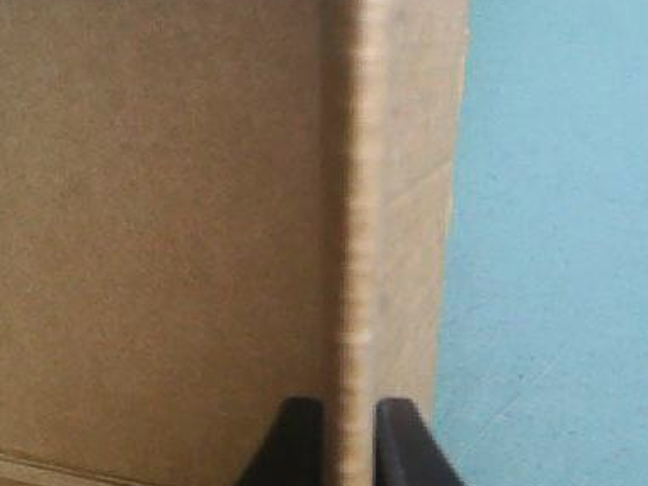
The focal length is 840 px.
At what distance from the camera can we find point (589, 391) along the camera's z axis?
1.210ft

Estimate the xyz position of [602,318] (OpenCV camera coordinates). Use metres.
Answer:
(0.126, 0.034, 0.378)

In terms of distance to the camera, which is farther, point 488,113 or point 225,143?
point 488,113

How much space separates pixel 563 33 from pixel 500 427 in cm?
20.1

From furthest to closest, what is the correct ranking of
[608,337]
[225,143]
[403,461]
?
[608,337]
[225,143]
[403,461]

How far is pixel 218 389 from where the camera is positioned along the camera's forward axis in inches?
7.48

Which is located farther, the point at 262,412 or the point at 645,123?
the point at 645,123

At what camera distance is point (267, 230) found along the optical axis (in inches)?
6.92

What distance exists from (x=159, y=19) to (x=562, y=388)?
0.266m

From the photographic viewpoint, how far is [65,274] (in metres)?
0.186

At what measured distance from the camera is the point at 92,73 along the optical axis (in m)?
0.174

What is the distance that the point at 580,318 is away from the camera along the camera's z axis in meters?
0.378

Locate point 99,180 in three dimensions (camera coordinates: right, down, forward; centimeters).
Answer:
(-4.8, -1.3, 18.0)

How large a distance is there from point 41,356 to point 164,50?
0.076m

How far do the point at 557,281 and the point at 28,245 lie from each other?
263 millimetres

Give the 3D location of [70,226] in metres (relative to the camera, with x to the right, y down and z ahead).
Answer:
(-0.055, -0.004, 0.183)

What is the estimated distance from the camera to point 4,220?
0.607ft

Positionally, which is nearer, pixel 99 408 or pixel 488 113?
pixel 99 408

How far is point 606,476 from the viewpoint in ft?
1.174

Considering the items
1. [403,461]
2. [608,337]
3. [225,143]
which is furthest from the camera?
[608,337]

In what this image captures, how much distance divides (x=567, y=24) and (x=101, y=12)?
0.313 meters

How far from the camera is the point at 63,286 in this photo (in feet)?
0.615

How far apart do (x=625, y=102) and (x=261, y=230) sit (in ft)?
0.961
